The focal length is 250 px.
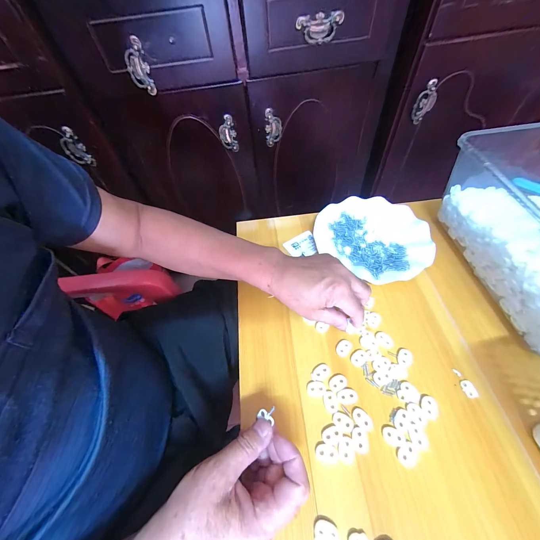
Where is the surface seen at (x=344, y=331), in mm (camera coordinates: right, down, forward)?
(103, 84, 342)

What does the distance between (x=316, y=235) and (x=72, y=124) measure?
558mm

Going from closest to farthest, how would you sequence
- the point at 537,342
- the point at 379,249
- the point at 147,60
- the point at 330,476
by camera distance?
the point at 330,476, the point at 537,342, the point at 379,249, the point at 147,60

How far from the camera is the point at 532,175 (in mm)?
401

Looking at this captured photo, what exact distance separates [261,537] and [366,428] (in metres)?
0.149

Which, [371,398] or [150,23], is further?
[150,23]

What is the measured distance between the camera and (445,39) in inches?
19.25

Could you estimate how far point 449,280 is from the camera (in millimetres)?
384

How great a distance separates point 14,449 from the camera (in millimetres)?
178

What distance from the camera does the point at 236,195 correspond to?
2.325 ft

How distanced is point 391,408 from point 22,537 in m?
0.360

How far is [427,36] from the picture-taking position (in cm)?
48.5

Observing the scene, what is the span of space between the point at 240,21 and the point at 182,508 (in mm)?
708

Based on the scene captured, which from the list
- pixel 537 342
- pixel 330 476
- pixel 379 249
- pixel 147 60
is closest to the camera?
pixel 330 476

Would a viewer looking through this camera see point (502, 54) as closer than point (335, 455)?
No

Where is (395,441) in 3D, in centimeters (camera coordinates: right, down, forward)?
(13.6, 18.7, 27.0)

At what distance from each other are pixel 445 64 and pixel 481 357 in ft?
1.929

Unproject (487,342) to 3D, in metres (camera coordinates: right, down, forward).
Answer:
(0.283, 0.095, 0.324)

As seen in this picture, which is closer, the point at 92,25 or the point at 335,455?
the point at 335,455

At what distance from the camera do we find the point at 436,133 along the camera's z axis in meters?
0.637

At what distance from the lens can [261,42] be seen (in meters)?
0.484

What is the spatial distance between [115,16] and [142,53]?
0.185 feet

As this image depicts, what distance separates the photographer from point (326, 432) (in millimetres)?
280
